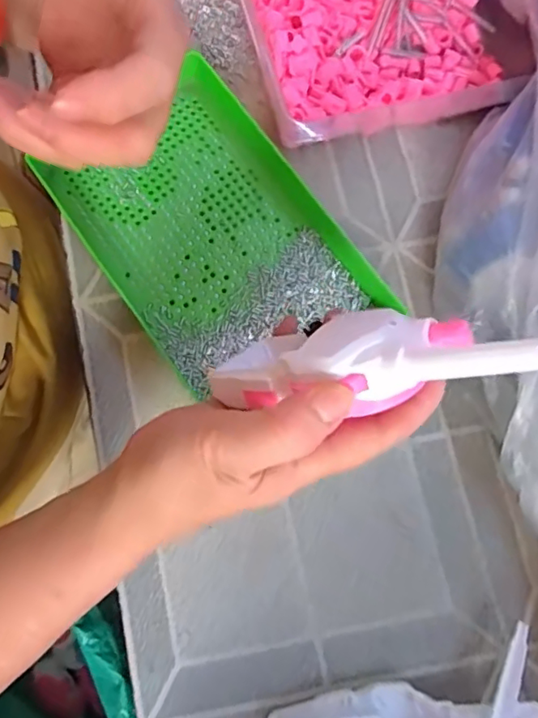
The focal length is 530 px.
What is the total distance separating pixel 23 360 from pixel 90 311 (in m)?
0.06

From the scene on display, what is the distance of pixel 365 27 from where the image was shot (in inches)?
16.18

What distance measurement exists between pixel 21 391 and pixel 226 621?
0.678 ft

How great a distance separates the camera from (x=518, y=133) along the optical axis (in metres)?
0.37

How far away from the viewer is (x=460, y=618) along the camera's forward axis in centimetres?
37.7

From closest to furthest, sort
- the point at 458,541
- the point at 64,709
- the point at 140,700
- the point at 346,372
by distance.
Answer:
1. the point at 346,372
2. the point at 140,700
3. the point at 458,541
4. the point at 64,709

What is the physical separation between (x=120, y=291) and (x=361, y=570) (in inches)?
9.61

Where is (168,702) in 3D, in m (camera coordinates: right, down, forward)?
(-0.068, 0.213, 0.340)

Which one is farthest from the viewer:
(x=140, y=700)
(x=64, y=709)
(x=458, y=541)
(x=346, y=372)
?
(x=64, y=709)

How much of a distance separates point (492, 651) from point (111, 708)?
17.71 inches

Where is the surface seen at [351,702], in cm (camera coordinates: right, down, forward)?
(4.3, 20.5, 34.7)

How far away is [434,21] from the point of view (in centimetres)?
42.2

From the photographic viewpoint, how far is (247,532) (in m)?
0.36

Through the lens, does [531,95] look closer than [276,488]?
No

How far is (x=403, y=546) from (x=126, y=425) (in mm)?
201

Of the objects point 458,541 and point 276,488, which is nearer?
point 276,488

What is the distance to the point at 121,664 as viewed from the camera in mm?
615

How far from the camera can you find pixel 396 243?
16.15 inches

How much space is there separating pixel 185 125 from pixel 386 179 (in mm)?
159

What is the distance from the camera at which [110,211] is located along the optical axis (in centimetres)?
36.3

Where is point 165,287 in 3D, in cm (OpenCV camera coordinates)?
(-7.7, -5.2, 36.4)

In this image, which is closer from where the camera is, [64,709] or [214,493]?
[214,493]

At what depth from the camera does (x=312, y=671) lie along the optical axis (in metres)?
0.36
